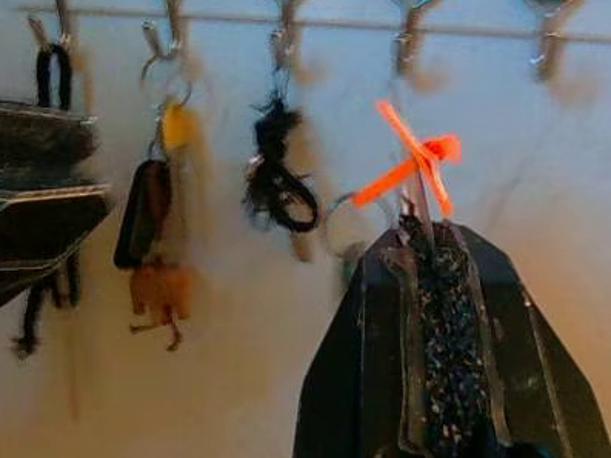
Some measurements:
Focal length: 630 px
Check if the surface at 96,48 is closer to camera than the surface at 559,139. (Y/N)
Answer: N.
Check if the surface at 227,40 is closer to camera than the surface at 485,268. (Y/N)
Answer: N.
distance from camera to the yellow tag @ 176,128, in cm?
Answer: It's about 19 centimeters away.
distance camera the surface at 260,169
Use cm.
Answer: Looks like 19 centimeters.
